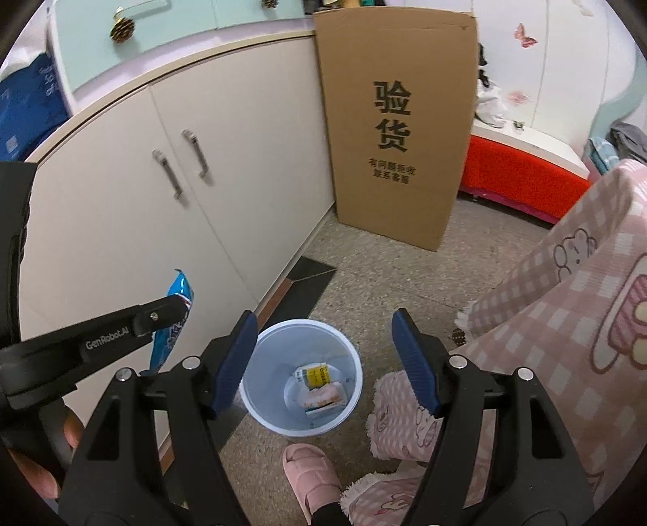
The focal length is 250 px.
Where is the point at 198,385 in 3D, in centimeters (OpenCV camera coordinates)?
(-4.1, 4.4, 6.5)

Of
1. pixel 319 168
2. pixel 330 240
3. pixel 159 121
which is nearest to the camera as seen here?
pixel 159 121

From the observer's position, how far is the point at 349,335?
74.7 centimetres

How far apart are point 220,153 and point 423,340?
511 mm

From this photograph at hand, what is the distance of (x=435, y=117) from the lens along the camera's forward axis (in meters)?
0.564

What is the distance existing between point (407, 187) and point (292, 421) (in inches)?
30.69

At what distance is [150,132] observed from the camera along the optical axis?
30.5 cm

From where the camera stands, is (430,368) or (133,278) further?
(133,278)

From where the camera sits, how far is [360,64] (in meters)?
0.540

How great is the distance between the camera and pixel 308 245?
100.8 cm

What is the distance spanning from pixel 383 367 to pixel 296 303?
1.201 ft

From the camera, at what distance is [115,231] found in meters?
0.302

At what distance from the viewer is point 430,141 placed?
0.626 meters

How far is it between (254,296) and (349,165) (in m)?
0.538

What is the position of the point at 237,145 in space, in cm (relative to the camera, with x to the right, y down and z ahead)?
(-19.4, -22.8, 49.4)

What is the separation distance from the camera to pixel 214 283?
565mm

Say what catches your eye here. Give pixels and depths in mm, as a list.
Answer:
- yellow-labelled packet [313,374]: 609 mm
- pale pink wrapper [326,399]: 551 mm
- red bench [522,178]: 817 mm
- tall cardboard box [398,121]: 628 mm

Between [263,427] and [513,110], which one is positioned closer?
[263,427]
